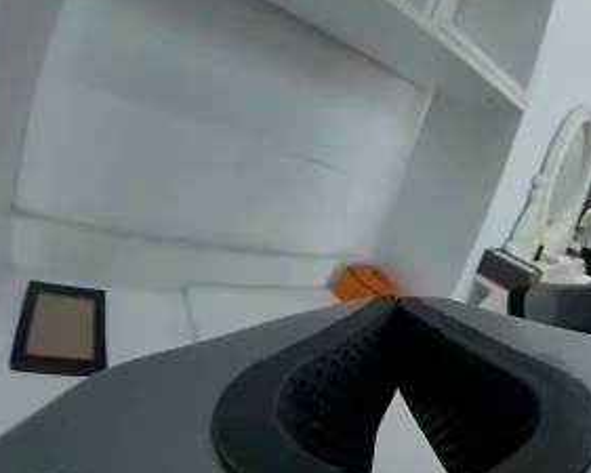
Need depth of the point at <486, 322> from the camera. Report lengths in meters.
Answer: 0.089 meters
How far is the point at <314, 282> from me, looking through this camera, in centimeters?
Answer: 71.2 centimeters
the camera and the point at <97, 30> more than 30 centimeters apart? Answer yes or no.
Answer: yes
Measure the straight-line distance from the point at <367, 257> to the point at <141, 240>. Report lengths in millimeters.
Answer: 478 millimeters
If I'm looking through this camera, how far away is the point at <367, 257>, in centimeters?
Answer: 76.6 centimeters
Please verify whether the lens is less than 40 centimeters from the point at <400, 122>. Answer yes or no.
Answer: no
